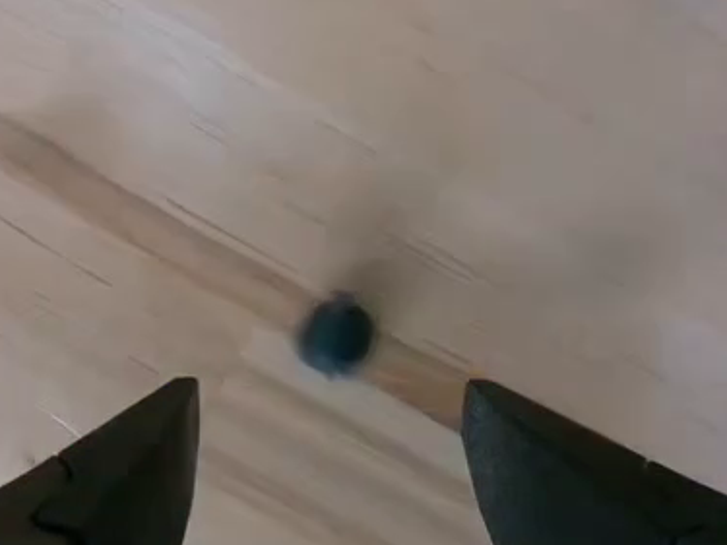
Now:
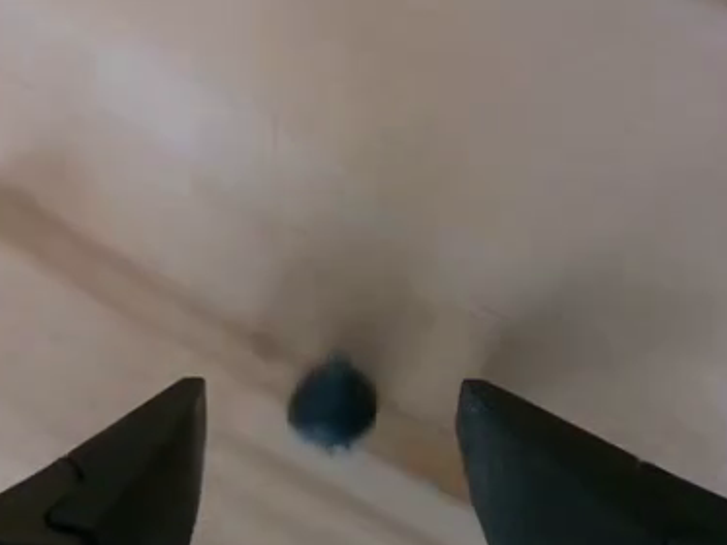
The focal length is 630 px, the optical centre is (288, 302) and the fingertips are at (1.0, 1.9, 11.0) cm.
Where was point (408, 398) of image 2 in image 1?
[407, 333]
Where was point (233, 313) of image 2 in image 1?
[248, 254]
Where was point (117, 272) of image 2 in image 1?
[142, 215]
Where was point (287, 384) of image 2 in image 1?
[295, 319]
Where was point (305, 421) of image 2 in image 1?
[309, 352]
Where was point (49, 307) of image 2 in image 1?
[79, 247]
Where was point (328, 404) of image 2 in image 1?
[331, 337]
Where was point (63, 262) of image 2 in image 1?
[92, 206]
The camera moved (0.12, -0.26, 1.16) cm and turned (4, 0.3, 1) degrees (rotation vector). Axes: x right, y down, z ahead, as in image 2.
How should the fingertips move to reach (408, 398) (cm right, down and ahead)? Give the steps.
Same point in image 1: (407, 333)
Lens distortion: small
With the camera's turn undone = (407, 333) rotated by (-4, -0.3, -1) degrees = (405, 375)
Parallax in y = 375 - 398 = -23 px
Pixels from centre = 375 - 302 = 73 px
Depth = (focal length · move down - pixels from centre · move ahead) / parallax = (630 · (-0.26) - 73 · 1.16) / (-23) = (-163.8 - 84.68) / (-23) = -248.48 / (-23) = 10.8 cm
Right of the camera = (x - centre x) · depth / focal length = (408 - 288) · 10.8 / 630 = 2.1 cm
Down from the camera = (y - centre y) · depth / focal length = (398 - 302) · 10.8 / 630 = 1.6 cm
From the fingertips = (right, down, depth) - fingertips = (2.1, 1.6, 10.8) - (1.0, 1.9, 11.0) = (1.1, -0.3, -0.2) cm
Between the fingers? yes
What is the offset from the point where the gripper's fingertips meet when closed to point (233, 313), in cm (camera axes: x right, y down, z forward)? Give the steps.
Same point in image 1: (248, 254)
Lens distortion: small
With the camera's turn undone = (248, 254) rotated by (-4, -0.3, -1) degrees = (244, 299)
Parallax in y = 299 - 313 = -14 px
Pixels from centre = 299 - 302 = -3 px
Depth = (focal length · move down - pixels from centre · move ahead) / parallax = (630 · (-0.26) - (-3) · 1.16) / (-14) = (-163.8 - (-3.48)) / (-14) = -160.32 / (-14) = 11.5 cm
Right of the camera = (x - centre x) · depth / focal length = (233 - 288) · 11.5 / 630 = -1.0 cm
Down from the camera = (y - centre y) · depth / focal length = (313 - 302) · 11.5 / 630 = 0.2 cm
From the fingertips = (right, down, depth) - fingertips = (-1.0, 0.2, 11.5) - (1.0, 1.9, 11.0) = (-2.0, -1.7, 0.5) cm
Between the fingers? maybe
